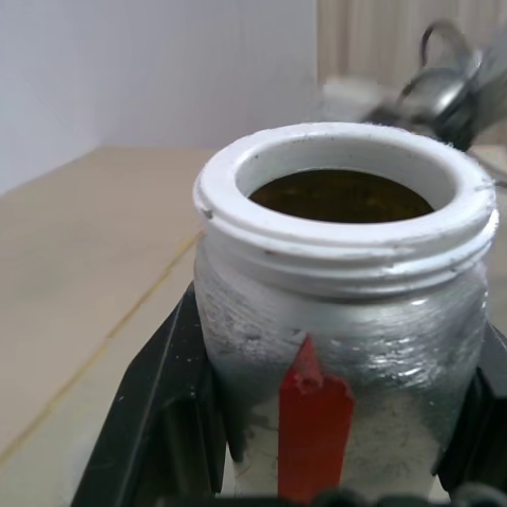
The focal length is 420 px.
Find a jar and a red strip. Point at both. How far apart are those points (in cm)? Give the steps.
Jar: at (387, 296), depth ≈ 5.2 cm
Red strip: at (300, 477), depth ≈ 6.3 cm
Gap across the image ≈ 3.1 cm
Depth gap = 6.3 - 5.2 = 1.1 cm
Distance = √(gap across the image² + depth gap²) = √(3.1² + 1.1²) = 3.3 cm
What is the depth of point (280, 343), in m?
0.055
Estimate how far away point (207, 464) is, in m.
0.065
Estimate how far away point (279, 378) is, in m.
0.057
